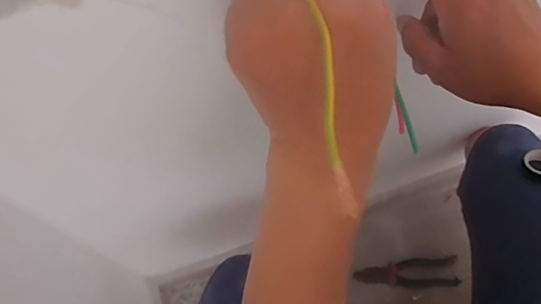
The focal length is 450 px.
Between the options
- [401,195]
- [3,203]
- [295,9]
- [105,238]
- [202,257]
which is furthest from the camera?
[401,195]

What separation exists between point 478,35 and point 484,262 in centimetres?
40.9

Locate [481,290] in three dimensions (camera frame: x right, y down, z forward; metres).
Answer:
(0.279, 0.184, 0.576)

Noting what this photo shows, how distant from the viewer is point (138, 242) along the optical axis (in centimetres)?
64.7

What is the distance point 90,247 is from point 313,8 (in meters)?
0.482

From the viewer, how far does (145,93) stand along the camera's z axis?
0.464m

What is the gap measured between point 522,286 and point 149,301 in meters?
0.557

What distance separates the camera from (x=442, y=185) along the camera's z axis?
860mm

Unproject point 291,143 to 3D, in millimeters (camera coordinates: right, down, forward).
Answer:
(11, -5, 242)

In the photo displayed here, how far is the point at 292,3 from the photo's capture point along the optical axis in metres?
0.200

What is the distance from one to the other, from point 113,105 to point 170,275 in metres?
0.416

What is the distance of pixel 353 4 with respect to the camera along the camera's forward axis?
195 mm

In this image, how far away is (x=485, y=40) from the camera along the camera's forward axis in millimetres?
289

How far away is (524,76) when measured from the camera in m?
0.291

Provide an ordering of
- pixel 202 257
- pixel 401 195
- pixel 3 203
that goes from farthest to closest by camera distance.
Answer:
pixel 401 195
pixel 202 257
pixel 3 203

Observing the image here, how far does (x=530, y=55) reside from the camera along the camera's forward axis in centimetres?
28.4

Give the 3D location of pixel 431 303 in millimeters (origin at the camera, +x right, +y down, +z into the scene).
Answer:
(301, 282, 815)

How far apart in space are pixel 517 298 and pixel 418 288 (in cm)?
29.6

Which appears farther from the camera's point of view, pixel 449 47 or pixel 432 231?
pixel 432 231

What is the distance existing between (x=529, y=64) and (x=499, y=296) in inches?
15.09

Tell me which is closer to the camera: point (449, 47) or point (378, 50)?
point (378, 50)

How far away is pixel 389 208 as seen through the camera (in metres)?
0.876

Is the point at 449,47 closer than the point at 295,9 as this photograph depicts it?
No
